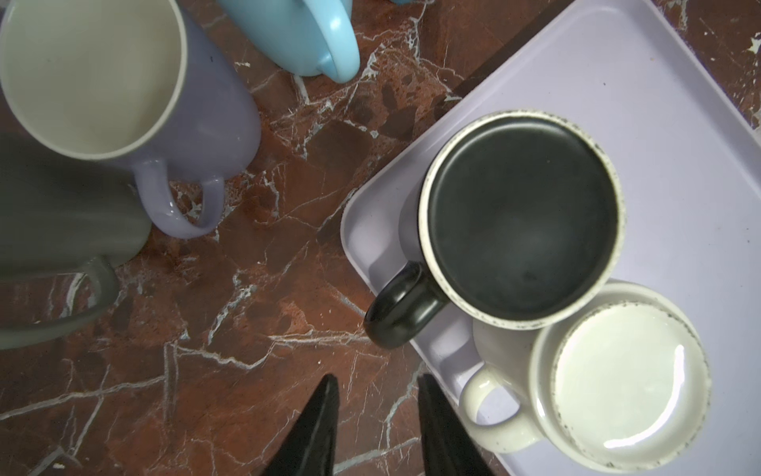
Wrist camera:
Q1. For the purple mug at [123, 88] and the black mug at [516, 202] to be equally far from the camera by moving only the purple mug at [123, 88], should the purple mug at [123, 88] go toward the camera or away from the camera?
a) away from the camera
b) toward the camera
A1. b) toward the camera

Q2. If the purple mug at [123, 88] were packed so it is in the same image column as the cream mug at [606, 377], would that mean pushing it right?
a) no
b) yes
A2. b) yes

Q3. Of the two ends of the x-interval covering the cream mug at [606, 377] and the light blue mug at [302, 32], which, right or left, is set by the cream mug at [606, 377]?
a) right
b) left
A3. a) right

Q4. To push the black mug at [516, 202] toward the gripper, which side of it should your hand go on, right or left, as seen from the camera?
a) left
b) right
A4. b) right

Q5. Moving the purple mug at [123, 88] away from the photo's centre by pushing: which side is the pusher on, left or right?
a) right
b) left
A5. a) right

Q6. When the light blue mug at [302, 32] and the black mug at [516, 202] are slid together sideways, which edge of the light blue mug at [302, 32] makes contact, right or left?
a) right
b) left
A6. a) right

